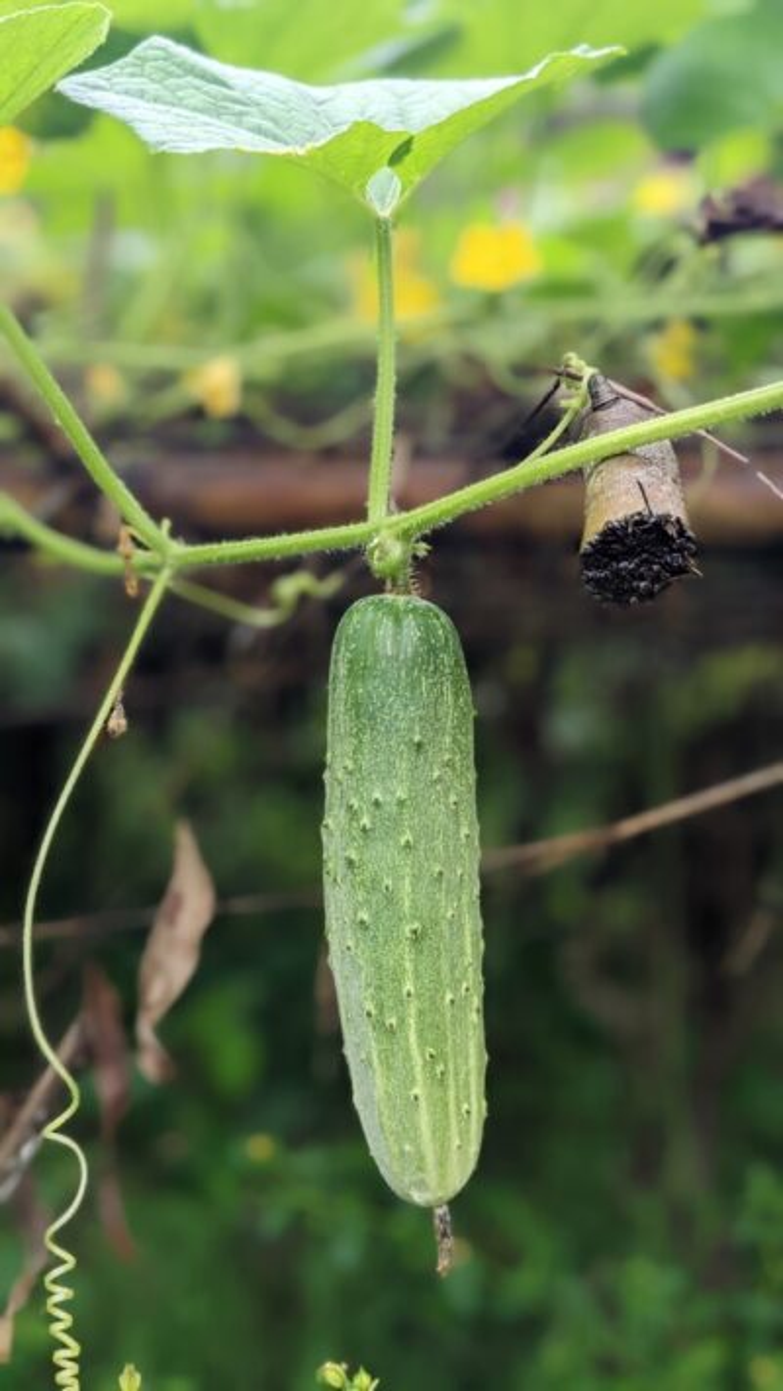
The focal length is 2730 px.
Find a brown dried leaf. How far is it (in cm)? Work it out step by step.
Pixel: (173, 949)
Endpoints: (145, 1076), (186, 822)
Span in the image = sqrt((186 - 145)^2 + (1076 - 822)^2) = 257 px
True span ≈ 7.3 cm
Distance from the camera = focal length * true span / span in the image = 2730 * 7.3 / 257 = 77.5 cm
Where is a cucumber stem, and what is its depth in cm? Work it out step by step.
Pixel: (384, 378)
Endpoints: (380, 519), (388, 218)
Span in the image = sqrt((388 - 380)^2 + (519 - 218)^2) = 301 px
True span ≈ 7.3 cm
Distance from the camera = focal length * true span / span in the image = 2730 * 7.3 / 301 = 66.2 cm
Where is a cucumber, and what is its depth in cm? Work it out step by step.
Pixel: (406, 889)
Endpoints: (388, 595), (423, 1206)
Span in the image = sqrt((423 - 388)^2 + (1206 - 595)^2) = 612 px
True span ≈ 14.9 cm
Distance from the camera = focal length * true span / span in the image = 2730 * 14.9 / 612 = 66.5 cm
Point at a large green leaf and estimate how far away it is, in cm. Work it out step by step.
Pixel: (308, 112)
Endpoints: (61, 89), (613, 53)
Span in the image = sqrt((613 - 61)^2 + (89 - 53)^2) = 553 px
True span ≈ 13.3 cm
Distance from the camera = focal length * true span / span in the image = 2730 * 13.3 / 553 = 65.7 cm
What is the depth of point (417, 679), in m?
0.663
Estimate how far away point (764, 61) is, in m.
1.068
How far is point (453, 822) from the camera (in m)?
0.667
